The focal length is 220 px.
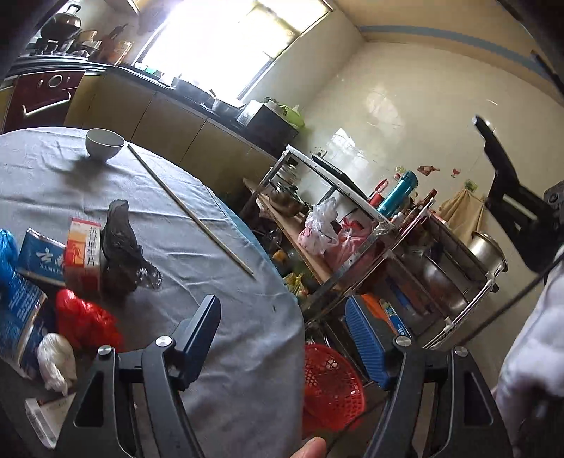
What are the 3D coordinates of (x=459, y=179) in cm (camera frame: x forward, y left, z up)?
(82.5, -94.9, 33.3)

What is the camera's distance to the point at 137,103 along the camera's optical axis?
944 millimetres

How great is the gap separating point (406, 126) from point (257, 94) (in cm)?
140.0

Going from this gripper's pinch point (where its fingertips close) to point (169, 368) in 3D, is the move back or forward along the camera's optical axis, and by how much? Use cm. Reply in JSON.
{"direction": "back", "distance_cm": 6.9}

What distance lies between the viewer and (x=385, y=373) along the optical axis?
62mm

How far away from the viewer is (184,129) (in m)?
1.223

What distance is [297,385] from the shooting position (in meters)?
0.283

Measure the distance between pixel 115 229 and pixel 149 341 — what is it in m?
0.137

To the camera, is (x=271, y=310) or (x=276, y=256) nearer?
(x=271, y=310)

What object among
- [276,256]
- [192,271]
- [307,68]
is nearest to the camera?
[192,271]

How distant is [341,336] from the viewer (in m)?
0.775

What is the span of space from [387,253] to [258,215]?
920 millimetres

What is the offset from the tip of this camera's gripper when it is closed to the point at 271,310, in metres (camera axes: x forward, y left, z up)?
(0.270, 0.018, -0.097)

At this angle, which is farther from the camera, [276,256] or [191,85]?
[191,85]

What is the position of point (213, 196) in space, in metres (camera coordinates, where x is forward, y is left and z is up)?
(0.641, 0.210, 0.142)

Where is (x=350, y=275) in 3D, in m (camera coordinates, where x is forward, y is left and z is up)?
(0.728, -0.244, -0.117)

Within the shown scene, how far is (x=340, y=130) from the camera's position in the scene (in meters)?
1.539

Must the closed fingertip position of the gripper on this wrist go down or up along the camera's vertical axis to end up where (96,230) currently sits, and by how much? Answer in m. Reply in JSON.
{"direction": "up", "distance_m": 0.049}

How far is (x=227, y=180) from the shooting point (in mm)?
1616

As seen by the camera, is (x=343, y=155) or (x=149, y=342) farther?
(x=343, y=155)

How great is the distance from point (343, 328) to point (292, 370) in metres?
0.600

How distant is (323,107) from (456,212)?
1.554 metres

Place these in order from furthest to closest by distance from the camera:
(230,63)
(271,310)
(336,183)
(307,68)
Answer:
1. (307,68)
2. (230,63)
3. (336,183)
4. (271,310)

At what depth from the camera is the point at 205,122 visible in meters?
1.258

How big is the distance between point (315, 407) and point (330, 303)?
0.369 meters

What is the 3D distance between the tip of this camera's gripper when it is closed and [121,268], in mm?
196

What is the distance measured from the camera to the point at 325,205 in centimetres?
86.7
